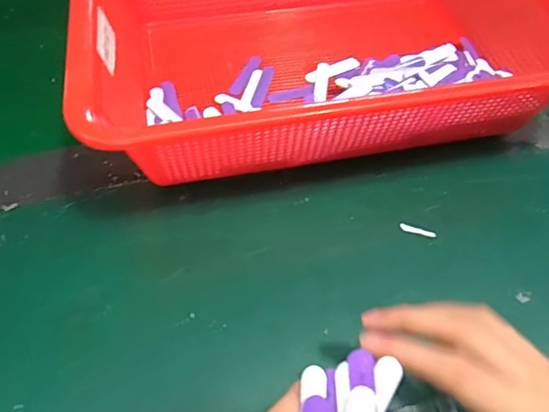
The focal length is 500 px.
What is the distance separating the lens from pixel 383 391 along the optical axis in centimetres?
19.1

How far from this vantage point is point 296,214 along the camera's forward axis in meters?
0.35

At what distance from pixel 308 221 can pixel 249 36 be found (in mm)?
240

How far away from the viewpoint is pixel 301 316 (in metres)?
0.32

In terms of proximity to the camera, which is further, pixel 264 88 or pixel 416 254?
pixel 264 88

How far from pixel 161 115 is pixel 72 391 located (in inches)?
8.00

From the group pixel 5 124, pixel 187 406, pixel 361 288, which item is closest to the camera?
pixel 187 406

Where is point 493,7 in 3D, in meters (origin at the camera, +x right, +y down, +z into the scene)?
(0.196, -0.178, 0.432)

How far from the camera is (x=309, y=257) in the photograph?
0.34 meters

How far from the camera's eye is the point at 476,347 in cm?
22.1

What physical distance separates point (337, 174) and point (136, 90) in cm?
17.7

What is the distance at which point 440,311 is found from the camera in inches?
9.52

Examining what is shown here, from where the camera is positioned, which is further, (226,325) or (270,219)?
(270,219)

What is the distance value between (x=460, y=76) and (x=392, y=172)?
111mm

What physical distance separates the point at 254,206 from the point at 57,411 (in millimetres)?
170

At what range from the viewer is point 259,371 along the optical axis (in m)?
0.30

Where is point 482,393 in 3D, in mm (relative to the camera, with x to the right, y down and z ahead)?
(84, 75, 205)

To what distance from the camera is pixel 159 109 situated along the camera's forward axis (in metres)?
0.40

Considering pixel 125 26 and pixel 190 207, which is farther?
pixel 125 26

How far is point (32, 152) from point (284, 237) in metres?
0.20

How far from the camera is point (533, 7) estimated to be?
39.0 cm

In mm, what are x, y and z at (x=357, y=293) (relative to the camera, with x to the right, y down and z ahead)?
(54, 56, 329)

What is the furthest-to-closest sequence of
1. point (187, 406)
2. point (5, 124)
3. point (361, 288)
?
point (5, 124), point (361, 288), point (187, 406)
